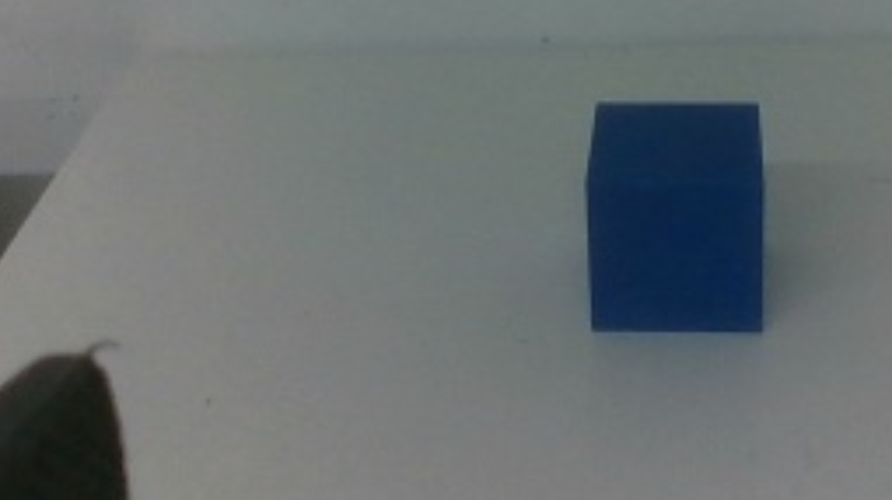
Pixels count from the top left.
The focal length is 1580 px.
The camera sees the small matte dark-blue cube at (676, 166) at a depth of 44 cm.
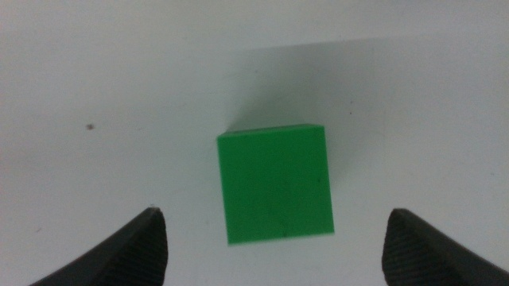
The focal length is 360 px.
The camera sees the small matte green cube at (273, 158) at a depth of 16 cm.
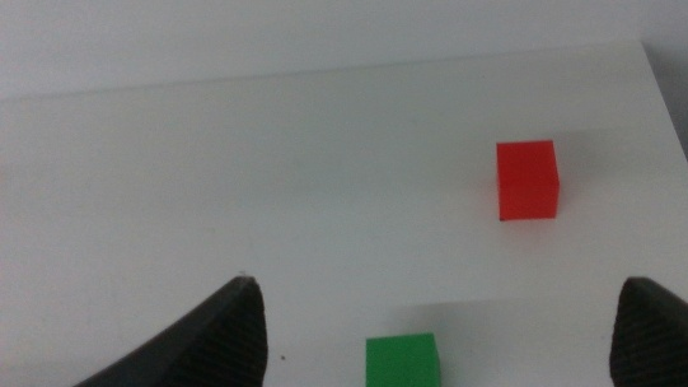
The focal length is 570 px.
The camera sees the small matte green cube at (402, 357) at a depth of 40 cm.
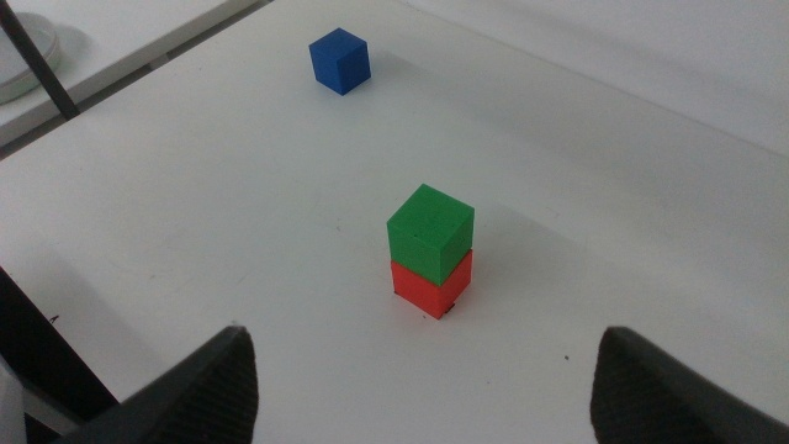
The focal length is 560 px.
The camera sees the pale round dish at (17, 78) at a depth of 71 cm.
